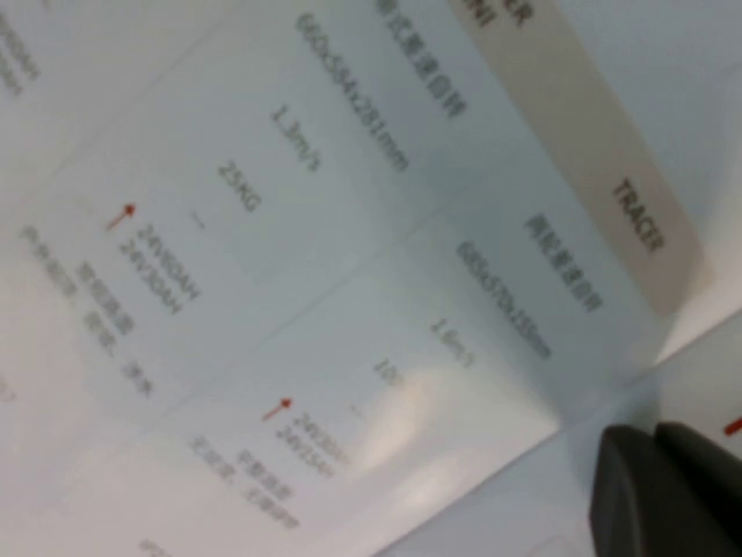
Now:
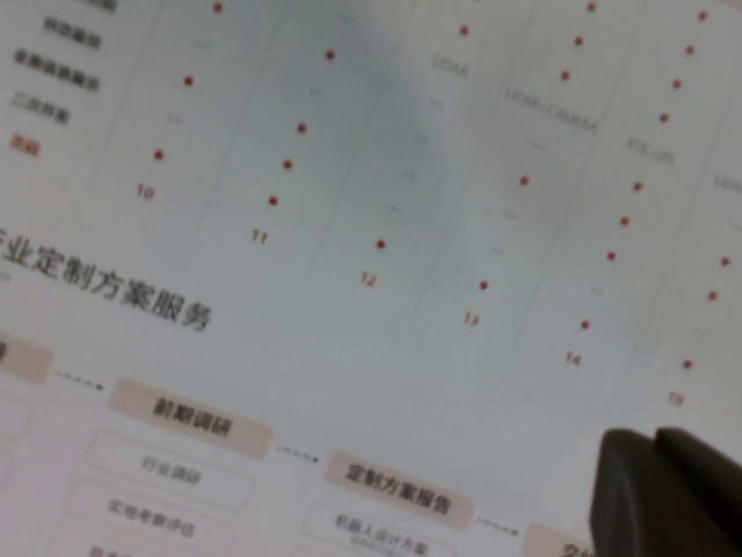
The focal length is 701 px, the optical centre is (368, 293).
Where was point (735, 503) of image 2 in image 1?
on the gripper
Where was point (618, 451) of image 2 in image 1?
on the gripper
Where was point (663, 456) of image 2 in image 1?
on the gripper
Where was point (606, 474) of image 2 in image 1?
on the gripper
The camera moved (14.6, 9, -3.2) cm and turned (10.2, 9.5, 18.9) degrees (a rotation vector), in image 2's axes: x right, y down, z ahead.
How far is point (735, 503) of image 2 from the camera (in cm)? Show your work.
In image 1: it moves with the camera, so can't triangulate
Estimated depth ≈ 9.2 cm
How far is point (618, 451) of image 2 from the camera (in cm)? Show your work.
In image 1: it moves with the camera, so can't triangulate
Estimated depth ≈ 10.7 cm
